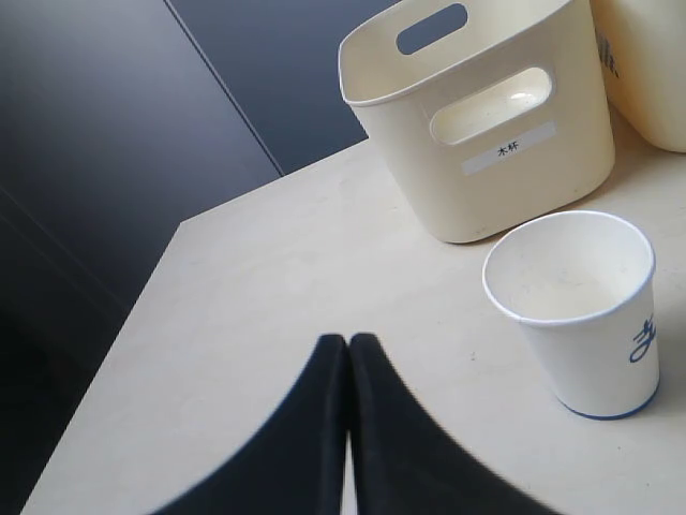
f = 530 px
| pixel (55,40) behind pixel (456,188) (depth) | 62.0 centimetres. |
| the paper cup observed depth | 30.1 centimetres. |
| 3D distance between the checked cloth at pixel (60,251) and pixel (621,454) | No checked cloth in view. |
